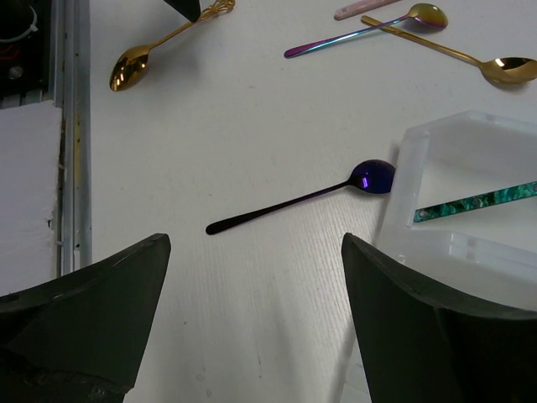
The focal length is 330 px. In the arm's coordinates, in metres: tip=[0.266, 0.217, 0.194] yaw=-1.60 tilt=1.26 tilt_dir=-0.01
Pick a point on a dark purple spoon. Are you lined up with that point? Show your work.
Dark purple spoon: pixel (372, 176)
Going straight down, the gripper lands at: (273, 290)
Gap right in the image ≈ 0.101 m
Gap up in the image ≈ 0.110 m
Image right, in the arm's axes = (cos(yaw), sin(yaw)) = (cos(-1.60), sin(-1.60)) = (-0.029, -1.000)
Image up, in the arm's axes = (-sin(yaw), cos(yaw)) = (1.000, -0.029)
Move = gap right · image right + gap up · image up = 0.101 · (-0.029, -1.000) + 0.110 · (1.000, -0.029) = (0.107, -0.104) m
Target = tip + move = (0.266, 0.217) + (0.107, -0.104) = (0.373, 0.113) m
Distance to move = √(0.107² + (-0.104)²) = 0.149 m
Lined up (within 0.02 m)? 0.149 ≥ 0.02, so no
